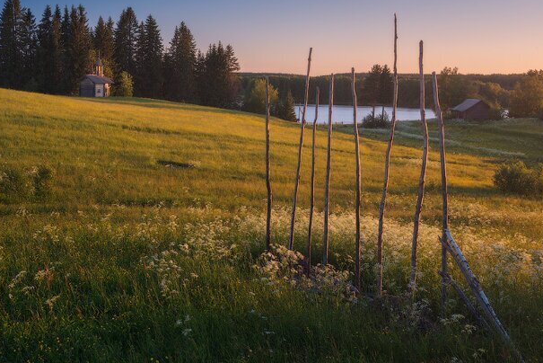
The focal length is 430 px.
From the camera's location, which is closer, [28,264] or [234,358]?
[234,358]

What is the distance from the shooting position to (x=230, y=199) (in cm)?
1517

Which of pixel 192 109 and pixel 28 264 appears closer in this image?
pixel 28 264

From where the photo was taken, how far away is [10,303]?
17.6 ft

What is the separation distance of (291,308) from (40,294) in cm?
334

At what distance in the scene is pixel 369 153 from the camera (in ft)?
116

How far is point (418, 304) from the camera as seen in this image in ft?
18.7

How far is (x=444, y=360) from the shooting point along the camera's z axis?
14.5 ft

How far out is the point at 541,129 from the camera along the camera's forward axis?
225 feet

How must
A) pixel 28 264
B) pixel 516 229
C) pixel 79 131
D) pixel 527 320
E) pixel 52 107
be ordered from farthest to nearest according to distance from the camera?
pixel 52 107 → pixel 79 131 → pixel 516 229 → pixel 28 264 → pixel 527 320

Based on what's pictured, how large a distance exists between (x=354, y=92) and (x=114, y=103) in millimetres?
46133

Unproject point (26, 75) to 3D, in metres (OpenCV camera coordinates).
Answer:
(-44.91, -19.32, 75.89)

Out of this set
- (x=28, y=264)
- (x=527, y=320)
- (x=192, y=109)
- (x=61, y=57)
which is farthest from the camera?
(x=61, y=57)

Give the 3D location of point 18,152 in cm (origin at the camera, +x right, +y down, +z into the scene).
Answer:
(-1074, -123, 1761)

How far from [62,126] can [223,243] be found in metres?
21.1

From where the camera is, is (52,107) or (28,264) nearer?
(28,264)

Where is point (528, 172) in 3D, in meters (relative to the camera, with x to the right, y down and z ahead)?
(13.17, -0.50, 23.54)

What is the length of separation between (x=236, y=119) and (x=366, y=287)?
43312 millimetres

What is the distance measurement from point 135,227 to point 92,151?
12.8 m

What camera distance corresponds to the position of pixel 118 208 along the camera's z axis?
12.2 m

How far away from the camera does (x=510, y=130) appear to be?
68716 millimetres

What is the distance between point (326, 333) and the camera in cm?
478

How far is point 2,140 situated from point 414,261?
19.5 m
